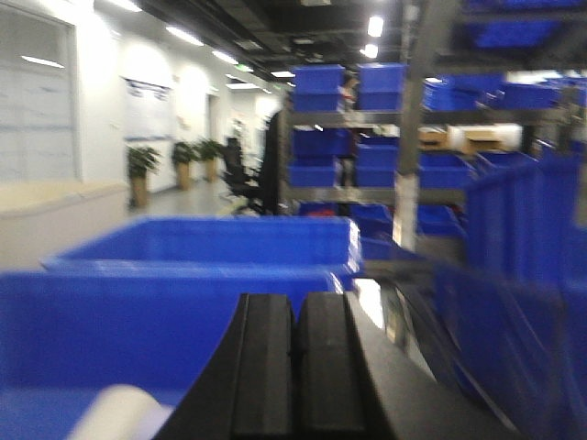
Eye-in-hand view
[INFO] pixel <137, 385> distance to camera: 56.2 centimetres
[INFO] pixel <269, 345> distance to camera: 9.3 centimetres
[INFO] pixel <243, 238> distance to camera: 87.8 centimetres
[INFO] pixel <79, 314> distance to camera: 55.0 centimetres
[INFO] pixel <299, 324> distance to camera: 10.5 centimetres
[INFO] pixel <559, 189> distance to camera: 51.3 centimetres
